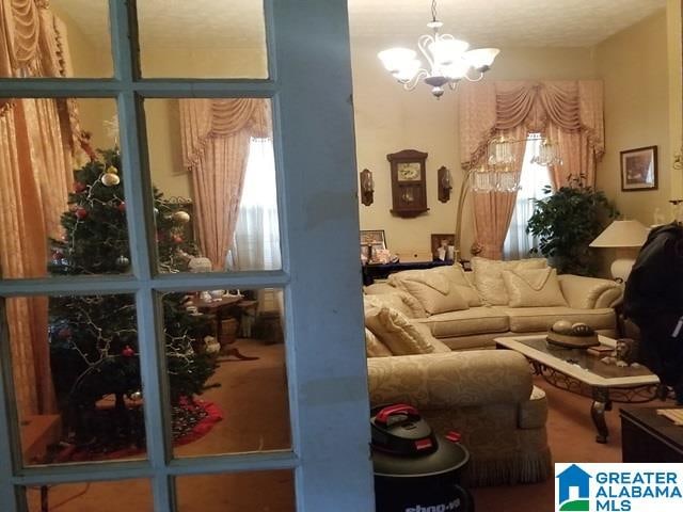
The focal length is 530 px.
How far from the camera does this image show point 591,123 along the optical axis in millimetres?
5672

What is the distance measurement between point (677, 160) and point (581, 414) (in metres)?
1.60

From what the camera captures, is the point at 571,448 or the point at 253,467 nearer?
the point at 253,467

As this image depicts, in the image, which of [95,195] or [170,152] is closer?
[170,152]

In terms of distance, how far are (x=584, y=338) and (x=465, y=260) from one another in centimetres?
245

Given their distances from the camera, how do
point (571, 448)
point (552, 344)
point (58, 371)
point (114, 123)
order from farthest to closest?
point (552, 344) → point (571, 448) → point (58, 371) → point (114, 123)

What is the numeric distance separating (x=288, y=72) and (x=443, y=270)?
4.16 m

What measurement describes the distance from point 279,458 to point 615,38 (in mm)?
6016

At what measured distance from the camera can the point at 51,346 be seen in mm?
1023

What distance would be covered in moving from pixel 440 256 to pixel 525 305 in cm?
112

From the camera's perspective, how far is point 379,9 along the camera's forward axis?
4426mm

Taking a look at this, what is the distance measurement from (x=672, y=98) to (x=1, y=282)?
353 centimetres

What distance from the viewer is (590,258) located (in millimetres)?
5754

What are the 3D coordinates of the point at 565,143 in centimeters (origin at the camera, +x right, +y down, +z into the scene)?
(241, -122, 571)

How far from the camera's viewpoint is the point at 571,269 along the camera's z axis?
18.5 feet

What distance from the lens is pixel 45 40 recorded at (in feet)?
4.28

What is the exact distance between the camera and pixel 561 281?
499 centimetres

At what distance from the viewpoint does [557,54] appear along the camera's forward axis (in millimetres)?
5750

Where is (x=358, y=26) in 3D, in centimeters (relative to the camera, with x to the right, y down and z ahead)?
(15, -212, 488)

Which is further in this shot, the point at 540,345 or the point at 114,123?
the point at 540,345

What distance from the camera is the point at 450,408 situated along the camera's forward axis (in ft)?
7.63

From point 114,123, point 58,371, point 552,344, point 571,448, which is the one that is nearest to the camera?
point 114,123

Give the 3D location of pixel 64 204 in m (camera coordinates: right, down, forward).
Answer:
(-0.63, -0.12, 1.21)
